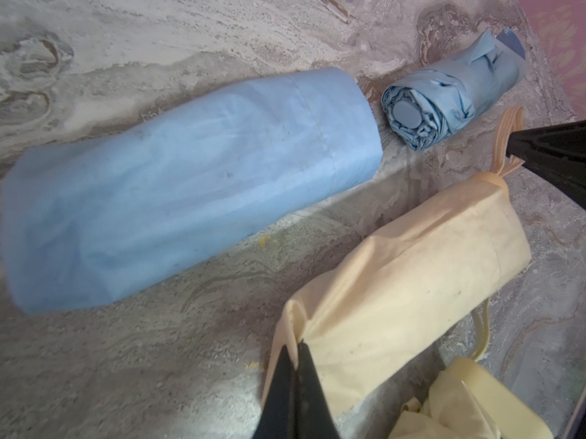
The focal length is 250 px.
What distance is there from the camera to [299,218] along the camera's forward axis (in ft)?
0.522

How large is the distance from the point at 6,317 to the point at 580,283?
0.456 metres

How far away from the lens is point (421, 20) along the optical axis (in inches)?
9.46

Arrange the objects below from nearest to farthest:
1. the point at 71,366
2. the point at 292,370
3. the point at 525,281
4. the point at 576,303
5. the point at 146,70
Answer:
the point at 292,370
the point at 71,366
the point at 146,70
the point at 525,281
the point at 576,303

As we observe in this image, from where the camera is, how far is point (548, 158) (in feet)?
0.487

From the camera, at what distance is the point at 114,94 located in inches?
5.25

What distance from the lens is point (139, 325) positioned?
12.1 cm

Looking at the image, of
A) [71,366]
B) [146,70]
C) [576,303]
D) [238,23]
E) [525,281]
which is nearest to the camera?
[71,366]

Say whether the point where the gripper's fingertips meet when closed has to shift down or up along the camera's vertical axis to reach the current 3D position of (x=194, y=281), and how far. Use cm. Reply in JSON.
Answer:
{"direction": "up", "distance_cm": 1.8}

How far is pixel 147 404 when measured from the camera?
4.59 inches

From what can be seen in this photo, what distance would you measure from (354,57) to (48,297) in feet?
0.749

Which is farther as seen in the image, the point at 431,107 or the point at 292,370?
the point at 431,107

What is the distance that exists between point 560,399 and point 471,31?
0.353 m

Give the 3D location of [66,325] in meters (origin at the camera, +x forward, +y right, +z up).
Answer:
(0.111, -0.101, -0.044)

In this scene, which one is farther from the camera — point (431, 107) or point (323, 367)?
point (431, 107)

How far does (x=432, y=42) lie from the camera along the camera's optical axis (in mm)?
241

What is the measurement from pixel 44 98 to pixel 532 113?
1.448ft

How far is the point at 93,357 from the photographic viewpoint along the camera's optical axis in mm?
113

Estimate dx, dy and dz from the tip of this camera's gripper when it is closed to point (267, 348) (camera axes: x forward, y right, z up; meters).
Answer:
(0.043, -0.016, -0.019)

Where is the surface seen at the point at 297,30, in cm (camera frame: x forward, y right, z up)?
(18.4, 0.4, 13.4)

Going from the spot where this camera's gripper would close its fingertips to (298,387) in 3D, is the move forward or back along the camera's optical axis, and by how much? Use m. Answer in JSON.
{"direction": "back", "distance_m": 0.024}

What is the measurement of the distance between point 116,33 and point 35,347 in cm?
15.3

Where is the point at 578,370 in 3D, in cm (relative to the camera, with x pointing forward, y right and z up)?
(23.4, 27.4, -13.6)

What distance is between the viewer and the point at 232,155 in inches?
4.16

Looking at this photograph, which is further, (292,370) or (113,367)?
(113,367)

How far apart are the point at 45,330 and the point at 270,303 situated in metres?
0.101

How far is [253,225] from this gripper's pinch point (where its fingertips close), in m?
0.055
